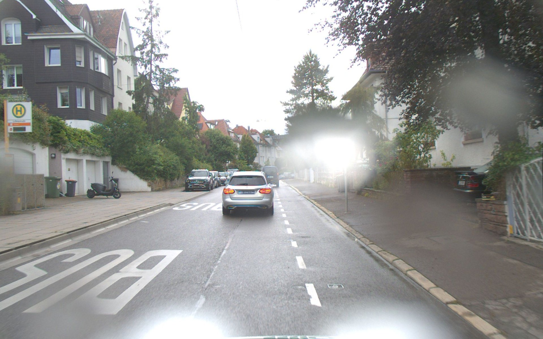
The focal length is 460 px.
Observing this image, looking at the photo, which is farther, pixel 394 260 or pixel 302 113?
pixel 302 113

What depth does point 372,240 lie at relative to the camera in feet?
31.0

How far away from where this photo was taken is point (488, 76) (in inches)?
302

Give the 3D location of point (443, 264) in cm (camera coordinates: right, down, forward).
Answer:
(245, 136, 670)

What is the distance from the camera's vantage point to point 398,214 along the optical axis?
12800 millimetres

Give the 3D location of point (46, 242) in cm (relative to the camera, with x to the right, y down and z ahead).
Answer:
(-435, 137, 866)

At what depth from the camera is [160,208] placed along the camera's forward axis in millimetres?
17563

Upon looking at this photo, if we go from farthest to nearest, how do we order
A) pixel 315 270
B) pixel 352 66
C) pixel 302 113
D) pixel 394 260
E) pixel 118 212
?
pixel 302 113 → pixel 118 212 → pixel 352 66 → pixel 394 260 → pixel 315 270

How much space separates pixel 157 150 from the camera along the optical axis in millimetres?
34443

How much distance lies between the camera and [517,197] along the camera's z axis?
26.8ft

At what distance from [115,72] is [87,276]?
3882cm

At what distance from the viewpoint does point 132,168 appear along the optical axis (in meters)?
33.5

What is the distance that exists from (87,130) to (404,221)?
24226 mm

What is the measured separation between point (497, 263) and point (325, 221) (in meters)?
7.08

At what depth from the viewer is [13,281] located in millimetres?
6134

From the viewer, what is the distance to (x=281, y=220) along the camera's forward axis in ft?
45.9

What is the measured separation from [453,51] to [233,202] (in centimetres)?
843

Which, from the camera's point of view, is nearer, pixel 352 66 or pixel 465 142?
pixel 352 66

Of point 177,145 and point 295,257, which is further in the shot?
point 177,145

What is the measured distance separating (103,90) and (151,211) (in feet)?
84.7

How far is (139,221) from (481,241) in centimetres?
902

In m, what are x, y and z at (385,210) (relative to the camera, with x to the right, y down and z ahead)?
(3.45, 1.29, 14.32)

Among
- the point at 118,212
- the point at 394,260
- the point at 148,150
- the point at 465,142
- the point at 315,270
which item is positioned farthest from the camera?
the point at 148,150
